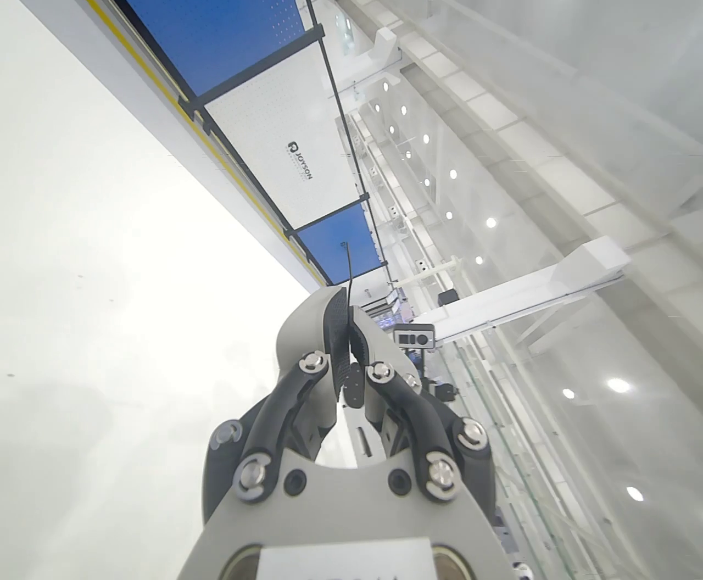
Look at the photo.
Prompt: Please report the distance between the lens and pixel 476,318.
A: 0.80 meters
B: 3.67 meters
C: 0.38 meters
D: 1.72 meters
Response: B

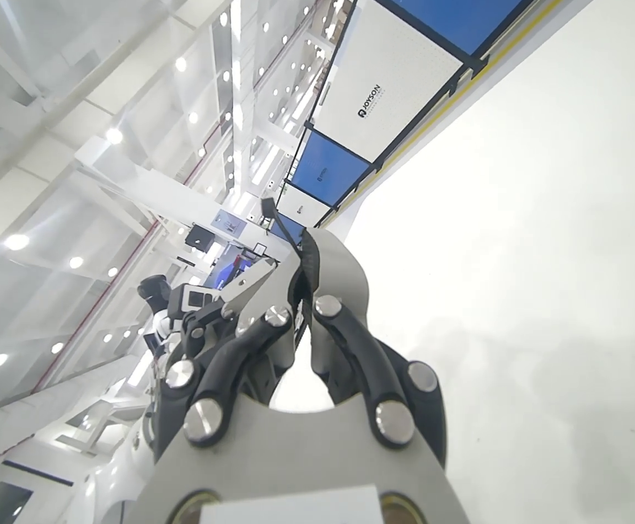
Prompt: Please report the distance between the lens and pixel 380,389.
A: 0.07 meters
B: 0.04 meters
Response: A

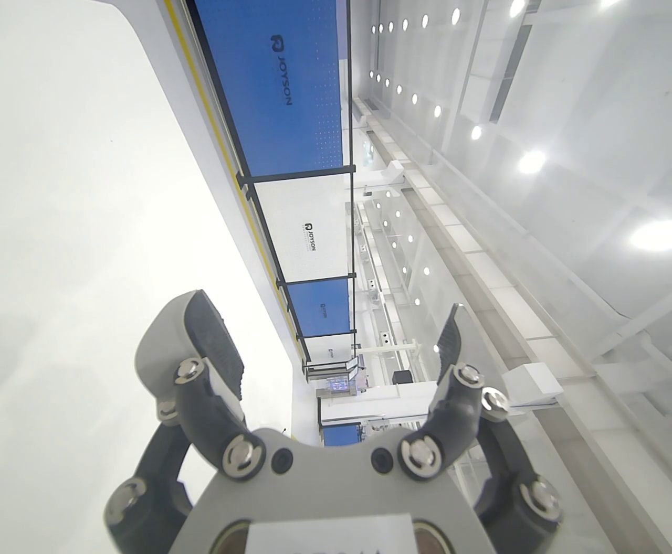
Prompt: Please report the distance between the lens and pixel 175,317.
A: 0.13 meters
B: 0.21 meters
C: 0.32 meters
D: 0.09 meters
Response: D

